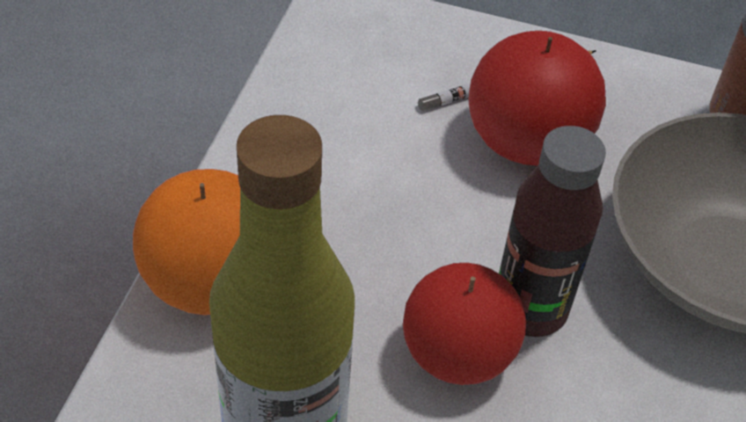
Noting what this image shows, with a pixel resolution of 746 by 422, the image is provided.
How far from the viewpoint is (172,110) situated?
1.659 m

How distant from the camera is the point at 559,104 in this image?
0.648 m

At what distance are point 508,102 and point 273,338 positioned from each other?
27.1 cm

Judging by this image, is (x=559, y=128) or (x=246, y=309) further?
(x=559, y=128)

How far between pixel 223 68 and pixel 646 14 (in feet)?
2.776

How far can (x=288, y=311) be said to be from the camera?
0.430 meters

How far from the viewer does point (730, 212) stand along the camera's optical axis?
0.681 metres

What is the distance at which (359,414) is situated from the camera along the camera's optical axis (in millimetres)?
584

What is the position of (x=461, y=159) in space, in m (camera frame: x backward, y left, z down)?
(-0.704, -0.056, -0.032)

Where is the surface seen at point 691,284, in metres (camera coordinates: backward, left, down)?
(-0.645, -0.184, 0.042)

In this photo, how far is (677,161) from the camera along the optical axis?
680mm

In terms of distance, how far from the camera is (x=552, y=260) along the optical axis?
0.567 m

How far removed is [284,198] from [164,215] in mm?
202

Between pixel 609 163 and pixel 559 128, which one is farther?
pixel 609 163

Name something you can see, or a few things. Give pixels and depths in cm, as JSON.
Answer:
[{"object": "bottle", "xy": [554, 228], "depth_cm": 55.0}]

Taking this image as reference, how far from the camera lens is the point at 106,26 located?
1769mm

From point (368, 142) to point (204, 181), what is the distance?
0.152 m

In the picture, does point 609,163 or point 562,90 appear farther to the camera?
point 609,163
